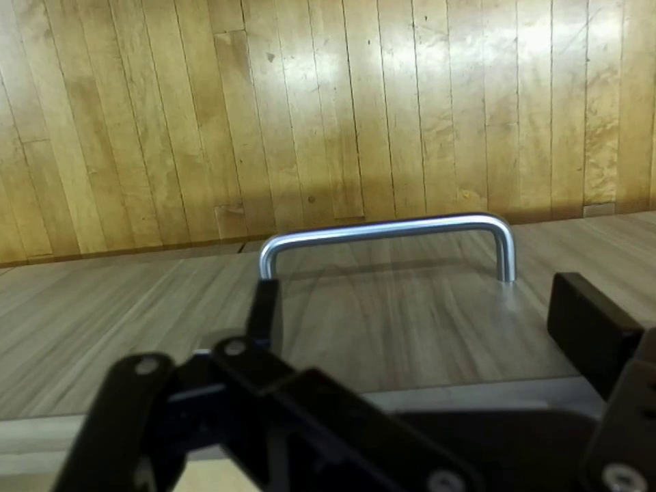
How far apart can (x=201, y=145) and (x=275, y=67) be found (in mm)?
189

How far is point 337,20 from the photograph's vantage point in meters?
0.818

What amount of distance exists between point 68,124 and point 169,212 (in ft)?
0.759

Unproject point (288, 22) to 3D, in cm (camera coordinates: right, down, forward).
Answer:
(-6.5, -36.6, 82.2)

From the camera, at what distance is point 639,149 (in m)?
0.865

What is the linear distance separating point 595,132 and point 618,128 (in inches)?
1.44

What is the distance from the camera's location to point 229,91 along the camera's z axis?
86.0cm

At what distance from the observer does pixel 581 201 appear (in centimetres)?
89.6

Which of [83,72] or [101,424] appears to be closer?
[101,424]

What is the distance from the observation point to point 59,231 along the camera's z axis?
950 mm

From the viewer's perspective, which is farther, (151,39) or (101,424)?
(151,39)

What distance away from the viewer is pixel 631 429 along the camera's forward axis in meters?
0.083

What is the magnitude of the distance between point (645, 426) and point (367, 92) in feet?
2.689

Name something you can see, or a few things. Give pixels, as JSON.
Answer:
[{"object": "silver bar handle", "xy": [388, 228]}]

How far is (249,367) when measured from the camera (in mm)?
109

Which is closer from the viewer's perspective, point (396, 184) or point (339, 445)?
point (339, 445)

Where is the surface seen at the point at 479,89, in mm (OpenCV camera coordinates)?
(253, -262, 844)

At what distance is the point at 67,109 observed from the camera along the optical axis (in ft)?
2.888
